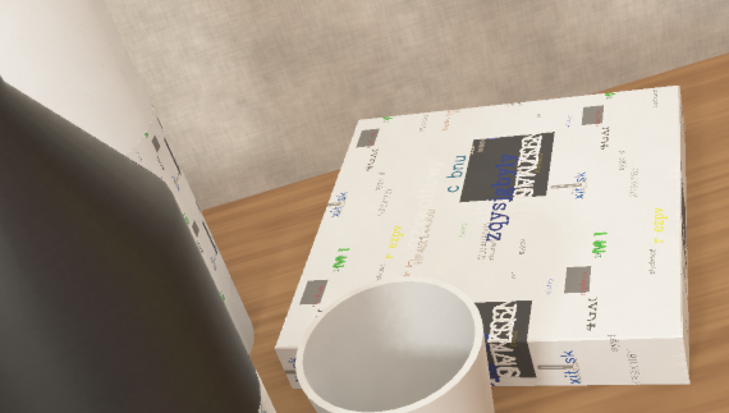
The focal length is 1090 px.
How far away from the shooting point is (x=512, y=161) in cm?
63.0

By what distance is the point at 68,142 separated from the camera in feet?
0.97

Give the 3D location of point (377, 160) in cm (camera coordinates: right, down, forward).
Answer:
(0.8, -2.8, 66.8)

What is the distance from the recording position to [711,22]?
1.06 m

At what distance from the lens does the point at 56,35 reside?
46.6 centimetres

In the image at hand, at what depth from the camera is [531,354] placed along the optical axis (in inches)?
20.60

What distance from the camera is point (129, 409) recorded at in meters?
0.30

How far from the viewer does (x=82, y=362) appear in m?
0.29

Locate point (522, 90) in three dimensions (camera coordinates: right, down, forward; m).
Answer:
(0.156, -0.115, 1.077)

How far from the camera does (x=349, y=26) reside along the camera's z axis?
1014mm

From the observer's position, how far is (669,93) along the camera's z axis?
64.0 cm

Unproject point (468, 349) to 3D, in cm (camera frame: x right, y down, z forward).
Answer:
(4.3, 6.0, 45.8)
